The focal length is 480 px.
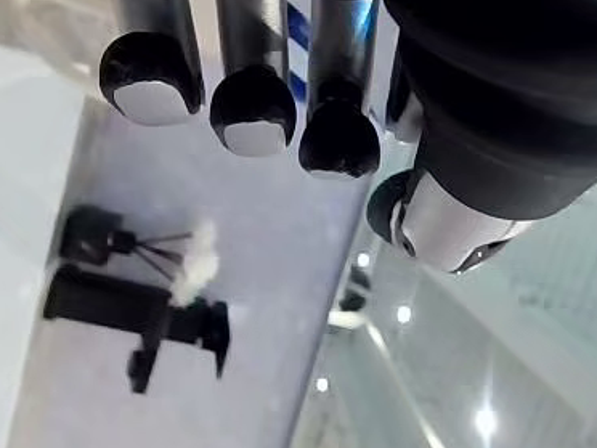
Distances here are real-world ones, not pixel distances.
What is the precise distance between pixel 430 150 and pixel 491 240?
0.074ft

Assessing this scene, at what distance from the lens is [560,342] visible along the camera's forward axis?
67.2cm

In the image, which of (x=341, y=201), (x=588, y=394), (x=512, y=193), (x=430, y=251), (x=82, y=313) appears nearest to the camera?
(x=512, y=193)

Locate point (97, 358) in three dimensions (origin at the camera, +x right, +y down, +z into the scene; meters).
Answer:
(-0.204, 0.136, 0.496)

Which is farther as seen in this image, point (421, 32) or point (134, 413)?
point (134, 413)

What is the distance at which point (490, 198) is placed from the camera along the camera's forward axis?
74 millimetres

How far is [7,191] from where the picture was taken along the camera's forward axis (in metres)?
0.34

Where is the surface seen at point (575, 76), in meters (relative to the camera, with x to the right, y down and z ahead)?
(0.031, -0.016, 0.051)

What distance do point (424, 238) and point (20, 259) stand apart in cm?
35.3

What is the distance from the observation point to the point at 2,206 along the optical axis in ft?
1.13

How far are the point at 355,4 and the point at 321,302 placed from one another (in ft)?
1.42

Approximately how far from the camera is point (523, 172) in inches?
2.57

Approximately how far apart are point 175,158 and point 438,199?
1.379 ft

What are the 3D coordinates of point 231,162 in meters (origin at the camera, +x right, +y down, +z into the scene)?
(-0.067, -0.062, 0.481)

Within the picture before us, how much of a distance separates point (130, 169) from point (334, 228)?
216 mm

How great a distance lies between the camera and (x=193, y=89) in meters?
0.11

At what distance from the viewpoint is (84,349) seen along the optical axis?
1.613 ft

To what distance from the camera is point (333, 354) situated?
54.0 cm

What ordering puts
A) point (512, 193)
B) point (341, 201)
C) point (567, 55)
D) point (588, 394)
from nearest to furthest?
point (567, 55) → point (512, 193) → point (341, 201) → point (588, 394)

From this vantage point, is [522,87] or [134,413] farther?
[134,413]

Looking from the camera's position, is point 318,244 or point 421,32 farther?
point 318,244

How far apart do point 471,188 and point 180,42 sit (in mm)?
73

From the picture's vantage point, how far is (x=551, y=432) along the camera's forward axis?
690 mm
